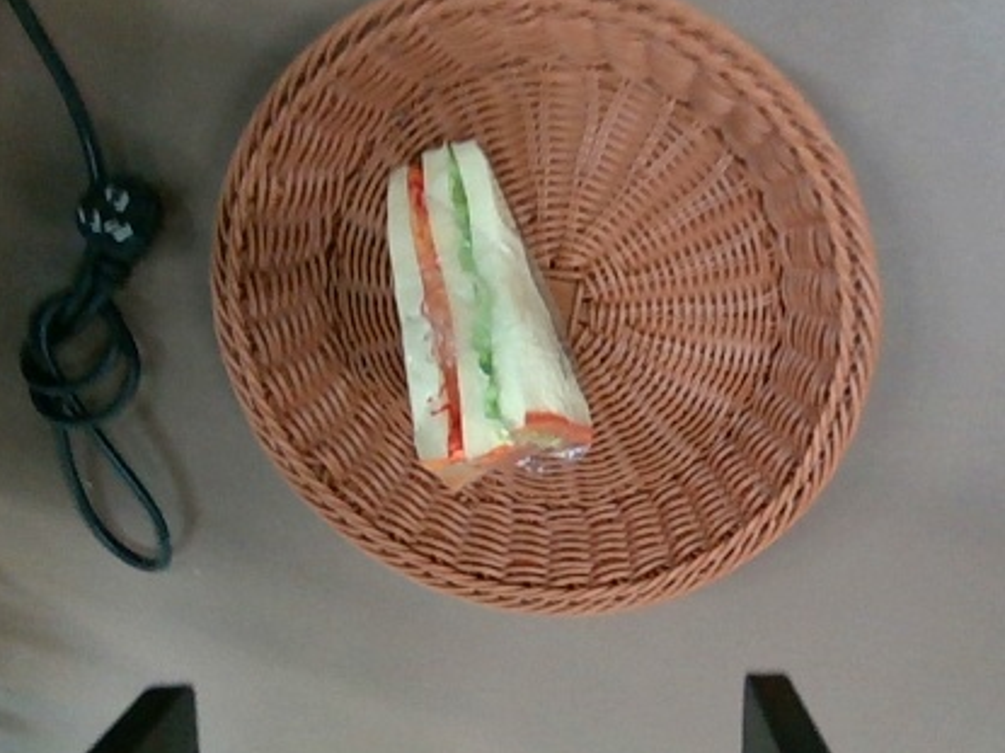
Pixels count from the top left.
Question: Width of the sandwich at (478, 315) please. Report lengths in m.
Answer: 0.063

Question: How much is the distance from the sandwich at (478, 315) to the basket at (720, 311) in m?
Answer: 0.120

